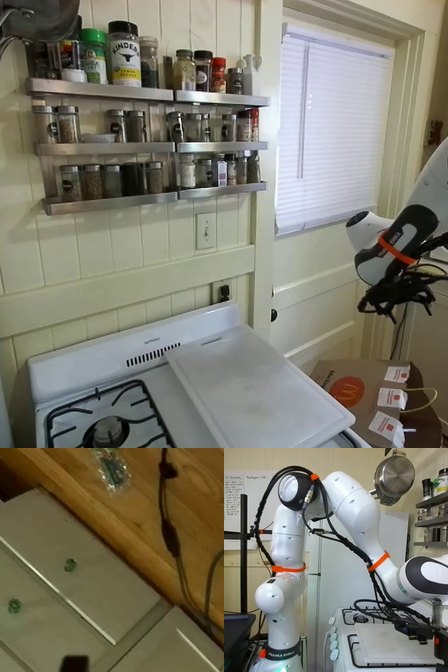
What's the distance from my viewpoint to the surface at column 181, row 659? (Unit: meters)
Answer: Estimated at 1.41 metres.
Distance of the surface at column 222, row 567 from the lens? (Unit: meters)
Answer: Somewhere near 1.42 metres.
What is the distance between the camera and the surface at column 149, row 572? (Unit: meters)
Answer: I'd say 1.57 metres.
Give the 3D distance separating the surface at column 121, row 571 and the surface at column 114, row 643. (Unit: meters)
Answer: The distance is about 0.26 metres.
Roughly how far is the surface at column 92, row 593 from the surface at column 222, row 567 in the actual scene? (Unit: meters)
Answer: My estimate is 0.35 metres.
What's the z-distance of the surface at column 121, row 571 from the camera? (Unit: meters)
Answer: Depth: 1.54 metres.
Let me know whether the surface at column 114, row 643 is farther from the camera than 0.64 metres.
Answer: Yep
